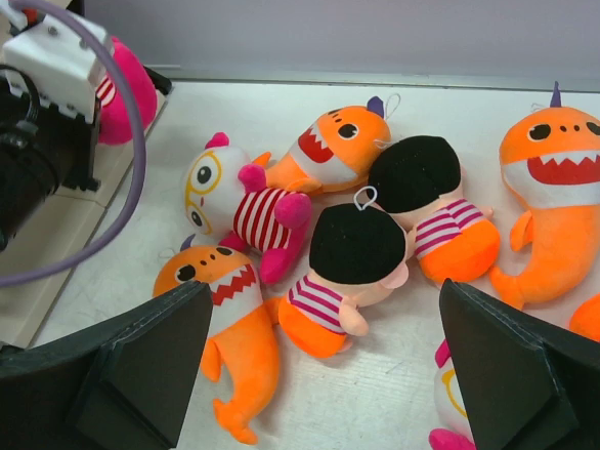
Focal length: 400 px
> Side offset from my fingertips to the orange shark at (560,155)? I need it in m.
Right 0.235 metres
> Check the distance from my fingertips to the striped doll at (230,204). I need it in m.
0.361 metres
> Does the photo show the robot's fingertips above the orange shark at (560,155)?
No
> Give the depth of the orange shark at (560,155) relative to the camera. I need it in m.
0.395 metres
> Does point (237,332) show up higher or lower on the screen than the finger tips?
Lower
